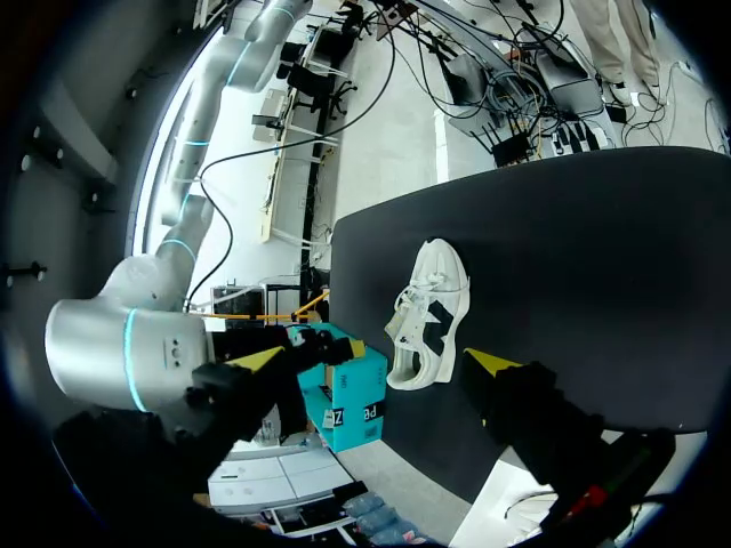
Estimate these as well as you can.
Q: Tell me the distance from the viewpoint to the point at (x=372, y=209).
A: 0.695 m
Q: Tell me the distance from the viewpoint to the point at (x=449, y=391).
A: 0.422 m
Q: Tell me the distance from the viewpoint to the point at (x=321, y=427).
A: 0.613 m
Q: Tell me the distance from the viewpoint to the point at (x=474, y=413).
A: 0.364 m
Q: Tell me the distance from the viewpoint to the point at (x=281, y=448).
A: 2.449 m
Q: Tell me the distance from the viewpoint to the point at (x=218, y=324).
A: 2.523 m
